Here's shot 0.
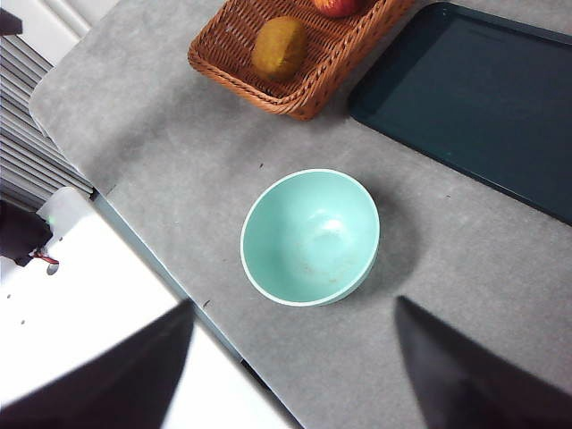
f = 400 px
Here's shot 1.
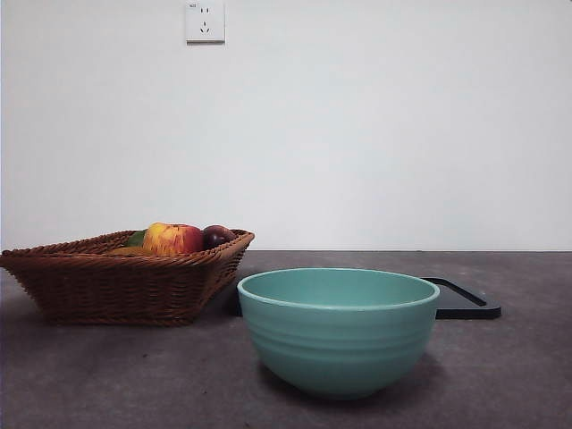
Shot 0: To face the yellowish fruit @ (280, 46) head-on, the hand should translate 1 centimetre left and 8 centimetres up.
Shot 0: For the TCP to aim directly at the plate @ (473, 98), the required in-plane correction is 17 centimetres right and 3 centimetres up.
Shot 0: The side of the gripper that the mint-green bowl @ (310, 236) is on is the right.
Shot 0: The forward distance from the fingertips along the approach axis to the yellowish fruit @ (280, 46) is 37 centimetres.
